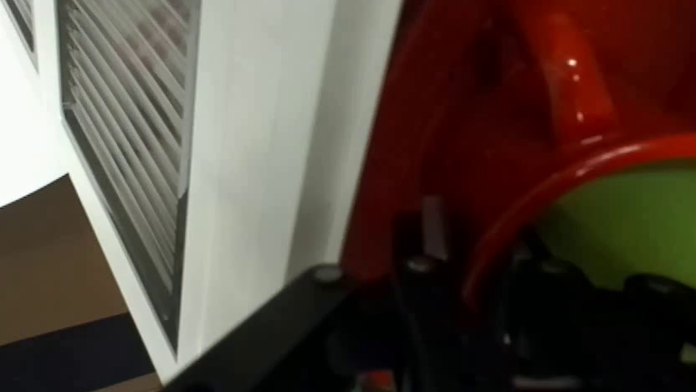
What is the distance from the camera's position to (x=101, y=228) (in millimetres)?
327

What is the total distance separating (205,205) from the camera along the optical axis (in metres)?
0.19

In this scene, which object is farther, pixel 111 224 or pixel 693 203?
pixel 111 224

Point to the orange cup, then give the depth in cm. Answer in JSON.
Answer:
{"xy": [693, 147], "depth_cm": 13.6}

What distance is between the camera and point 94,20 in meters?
0.29

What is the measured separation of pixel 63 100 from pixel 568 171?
31.4 cm

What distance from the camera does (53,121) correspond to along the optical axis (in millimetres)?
393

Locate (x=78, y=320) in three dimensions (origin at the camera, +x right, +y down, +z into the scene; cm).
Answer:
(-49.5, 22.8, 113.1)

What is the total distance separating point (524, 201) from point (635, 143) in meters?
0.03

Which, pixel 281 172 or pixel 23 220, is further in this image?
pixel 23 220

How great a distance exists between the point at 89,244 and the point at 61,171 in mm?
628

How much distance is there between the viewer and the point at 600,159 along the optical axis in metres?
0.14

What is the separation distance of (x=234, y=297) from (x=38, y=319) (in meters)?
1.09

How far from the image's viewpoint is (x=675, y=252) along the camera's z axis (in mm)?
139

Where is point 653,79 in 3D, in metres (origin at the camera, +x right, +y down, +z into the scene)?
(0.120, -0.046, 0.241)

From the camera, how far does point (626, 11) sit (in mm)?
212

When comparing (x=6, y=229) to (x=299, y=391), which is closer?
(x=299, y=391)

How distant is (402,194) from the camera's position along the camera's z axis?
0.18 metres
